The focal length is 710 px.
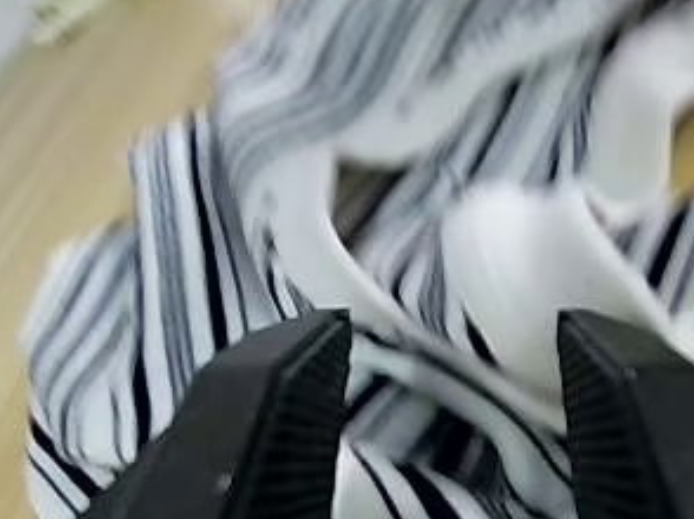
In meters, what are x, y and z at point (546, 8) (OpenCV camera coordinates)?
(0.059, -0.074, 0.204)

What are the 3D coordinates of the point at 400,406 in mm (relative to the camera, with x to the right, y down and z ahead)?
(11, 30, 146)

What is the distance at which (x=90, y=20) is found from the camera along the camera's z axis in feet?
2.18

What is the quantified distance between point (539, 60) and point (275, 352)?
145 millimetres

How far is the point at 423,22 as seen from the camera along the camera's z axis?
237 millimetres

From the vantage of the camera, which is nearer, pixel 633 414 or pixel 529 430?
pixel 633 414

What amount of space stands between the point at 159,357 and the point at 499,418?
0.425ft

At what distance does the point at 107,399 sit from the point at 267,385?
17.6 cm

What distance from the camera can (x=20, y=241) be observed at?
430 millimetres

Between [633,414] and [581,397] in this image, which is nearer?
[633,414]

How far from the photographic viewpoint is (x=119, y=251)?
10.79 inches

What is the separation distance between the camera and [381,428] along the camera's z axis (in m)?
0.15

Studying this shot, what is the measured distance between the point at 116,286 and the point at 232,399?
199mm

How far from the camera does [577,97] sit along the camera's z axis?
179 mm

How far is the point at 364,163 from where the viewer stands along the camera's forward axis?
0.22 metres

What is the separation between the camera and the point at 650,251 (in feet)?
0.45

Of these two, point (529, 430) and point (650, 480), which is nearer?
point (650, 480)

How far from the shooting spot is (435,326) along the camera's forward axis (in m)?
0.14

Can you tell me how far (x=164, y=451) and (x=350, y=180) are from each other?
0.516 ft

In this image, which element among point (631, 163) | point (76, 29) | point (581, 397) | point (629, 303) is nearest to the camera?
point (581, 397)

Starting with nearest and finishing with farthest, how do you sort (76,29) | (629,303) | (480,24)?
1. (629,303)
2. (480,24)
3. (76,29)

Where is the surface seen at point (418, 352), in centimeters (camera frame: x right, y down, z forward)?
(1.5, 1.9, 14.7)

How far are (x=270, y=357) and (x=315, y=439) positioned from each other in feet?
0.04
